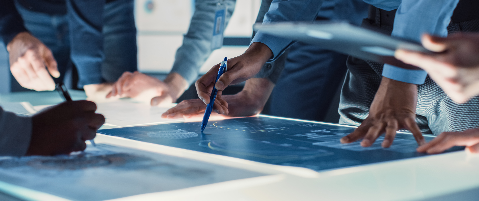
<question>By how much does the camera's distance to the black pen at (67, 99) exceed its distance to the spot at (452, 57)? Answer in a sentence.</question>
<answer>The black pen at (67, 99) is farther from the camera than the spot at (452, 57) by 13.6 centimetres.</answer>
<question>please estimate depth for the tablet computer
Answer in a sentence.</question>
<answer>The camera sees the tablet computer at a depth of 63.8 centimetres.</answer>
<question>Which of the two, the spot at (377, 21) or the spot at (403, 24), is further from the camera? Answer in a sentence.</question>
<answer>Seen from the camera, of the spot at (377, 21) and the spot at (403, 24) the further one is the spot at (377, 21).</answer>
<question>Compute the depth of the blue ballpoint pen at (213, 95) in camera coordinates. Answer in a sentence.</question>
<answer>The blue ballpoint pen at (213, 95) sits 94.7 centimetres from the camera.</answer>
<question>Work out how far the spot at (377, 21) is from the black pen at (67, 99). Answer in a sentence.</question>
<answer>The actual distance between the spot at (377, 21) and the black pen at (67, 99) is close to 75.4 centimetres.</answer>
<question>Estimate how far from the lens the spot at (34, 78) is. Answer in a sentence.</question>
<answer>The distance between the lens and the spot at (34, 78) is 137.7 centimetres.</answer>
<question>The blue ballpoint pen at (213, 95) from the tablet computer at (344, 39), distance? Answer in a sentence.</question>
<answer>The Euclidean distance from the blue ballpoint pen at (213, 95) to the tablet computer at (344, 39) measures 36.7 centimetres.</answer>
